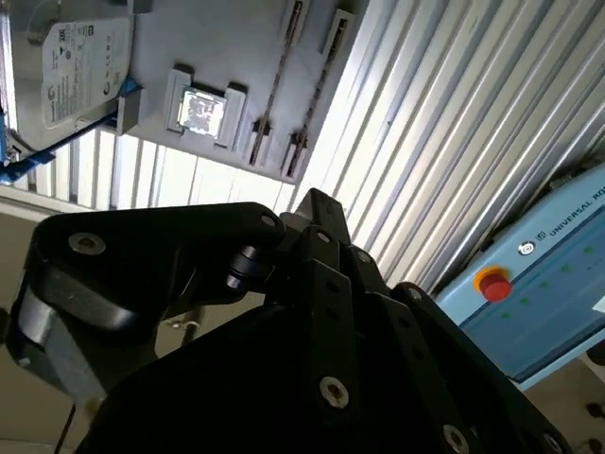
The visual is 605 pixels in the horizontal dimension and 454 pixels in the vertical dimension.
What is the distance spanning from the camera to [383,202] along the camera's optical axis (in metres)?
0.392

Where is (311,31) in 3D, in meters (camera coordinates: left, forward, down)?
(-0.008, 0.301, -0.158)

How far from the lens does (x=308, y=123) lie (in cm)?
34.0

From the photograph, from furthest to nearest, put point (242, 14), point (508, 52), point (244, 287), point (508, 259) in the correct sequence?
1. point (508, 259)
2. point (508, 52)
3. point (242, 14)
4. point (244, 287)

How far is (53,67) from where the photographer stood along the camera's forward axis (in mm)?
210

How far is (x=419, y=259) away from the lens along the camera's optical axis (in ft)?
1.415

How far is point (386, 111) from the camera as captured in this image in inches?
13.48

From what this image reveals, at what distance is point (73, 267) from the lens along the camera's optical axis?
68mm

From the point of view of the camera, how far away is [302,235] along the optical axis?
114mm

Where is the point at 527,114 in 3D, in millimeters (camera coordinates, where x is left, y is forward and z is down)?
(-210, 345, -104)

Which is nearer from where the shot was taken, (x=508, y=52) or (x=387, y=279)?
(x=508, y=52)

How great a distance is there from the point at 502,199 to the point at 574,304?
0.161 metres

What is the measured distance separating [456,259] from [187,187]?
1.014 feet

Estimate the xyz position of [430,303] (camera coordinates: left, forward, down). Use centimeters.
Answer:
(-4.0, 11.6, 2.4)

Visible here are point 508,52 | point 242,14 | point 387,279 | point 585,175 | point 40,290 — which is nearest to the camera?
point 40,290

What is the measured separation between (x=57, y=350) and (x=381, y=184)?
34.4cm

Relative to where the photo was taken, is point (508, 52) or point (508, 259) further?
point (508, 259)

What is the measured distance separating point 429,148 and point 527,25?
12.3 centimetres

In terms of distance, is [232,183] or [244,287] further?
[232,183]

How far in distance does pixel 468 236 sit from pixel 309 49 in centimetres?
26.2

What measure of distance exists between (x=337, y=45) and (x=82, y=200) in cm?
29.6

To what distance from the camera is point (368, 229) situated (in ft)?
1.344

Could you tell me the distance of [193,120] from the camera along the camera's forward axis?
0.327 m
